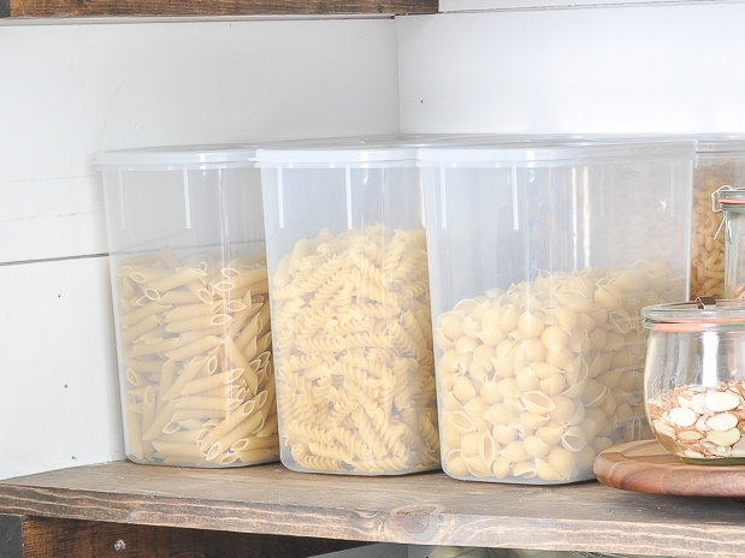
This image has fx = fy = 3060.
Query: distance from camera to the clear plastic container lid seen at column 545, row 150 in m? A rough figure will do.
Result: roughly 2.2 m
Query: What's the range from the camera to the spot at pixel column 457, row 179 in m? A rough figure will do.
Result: roughly 2.2 m
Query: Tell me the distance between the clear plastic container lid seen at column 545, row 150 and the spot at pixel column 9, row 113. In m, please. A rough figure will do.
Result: roughly 0.4 m
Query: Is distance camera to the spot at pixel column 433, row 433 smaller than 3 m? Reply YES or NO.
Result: YES
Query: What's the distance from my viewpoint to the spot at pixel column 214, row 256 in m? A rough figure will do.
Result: roughly 2.4 m
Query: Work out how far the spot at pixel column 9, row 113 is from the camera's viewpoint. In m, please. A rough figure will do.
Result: roughly 2.3 m
